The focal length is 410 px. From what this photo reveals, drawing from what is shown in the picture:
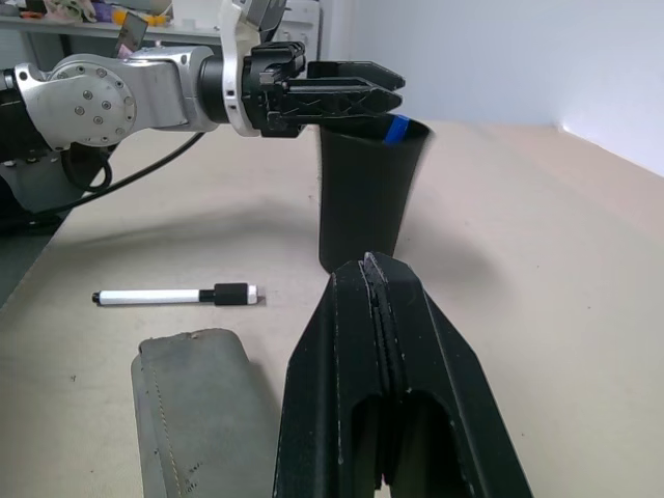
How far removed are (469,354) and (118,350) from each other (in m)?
0.222

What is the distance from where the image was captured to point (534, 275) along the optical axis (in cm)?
32.6

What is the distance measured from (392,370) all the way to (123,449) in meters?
0.176

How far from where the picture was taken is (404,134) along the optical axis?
259 millimetres

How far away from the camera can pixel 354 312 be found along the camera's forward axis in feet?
0.228

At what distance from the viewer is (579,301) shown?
303 mm

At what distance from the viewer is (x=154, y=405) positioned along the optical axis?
16.5 centimetres

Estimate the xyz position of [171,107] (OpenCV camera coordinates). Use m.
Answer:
(-0.104, -0.096, 0.277)

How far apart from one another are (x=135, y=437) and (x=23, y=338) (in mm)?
102

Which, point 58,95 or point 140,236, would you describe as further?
point 140,236

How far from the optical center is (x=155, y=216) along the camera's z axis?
0.355 m

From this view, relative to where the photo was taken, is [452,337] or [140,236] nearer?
[452,337]

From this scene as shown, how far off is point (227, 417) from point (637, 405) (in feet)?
0.737

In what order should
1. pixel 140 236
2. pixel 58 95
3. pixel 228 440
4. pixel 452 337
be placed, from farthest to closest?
1. pixel 140 236
2. pixel 58 95
3. pixel 228 440
4. pixel 452 337

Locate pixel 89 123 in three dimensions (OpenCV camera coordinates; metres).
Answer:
(-0.155, -0.082, 0.268)

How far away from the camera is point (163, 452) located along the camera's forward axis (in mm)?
149

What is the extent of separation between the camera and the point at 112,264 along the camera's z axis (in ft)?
0.972

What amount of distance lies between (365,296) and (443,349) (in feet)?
0.053

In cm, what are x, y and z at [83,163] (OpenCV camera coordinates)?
(-18.0, -6.3, 30.4)

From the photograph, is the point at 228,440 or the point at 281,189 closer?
the point at 228,440

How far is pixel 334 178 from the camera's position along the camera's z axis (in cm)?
26.4

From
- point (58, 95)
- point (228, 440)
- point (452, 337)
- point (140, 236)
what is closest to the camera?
point (452, 337)

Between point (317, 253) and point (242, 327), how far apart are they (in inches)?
3.68
